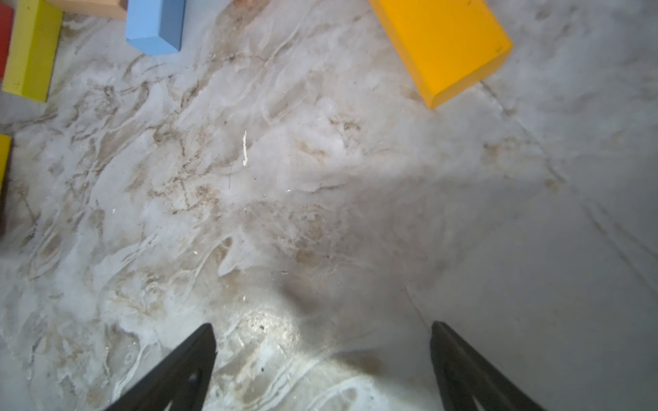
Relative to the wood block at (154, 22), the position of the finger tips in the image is lower.
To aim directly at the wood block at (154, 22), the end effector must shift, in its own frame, up.
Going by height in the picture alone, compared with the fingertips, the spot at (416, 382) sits lower.
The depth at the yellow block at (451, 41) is 8.7 cm.
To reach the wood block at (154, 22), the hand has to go left.
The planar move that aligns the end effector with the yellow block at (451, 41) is 4.7 cm to the right and 10.0 cm up.
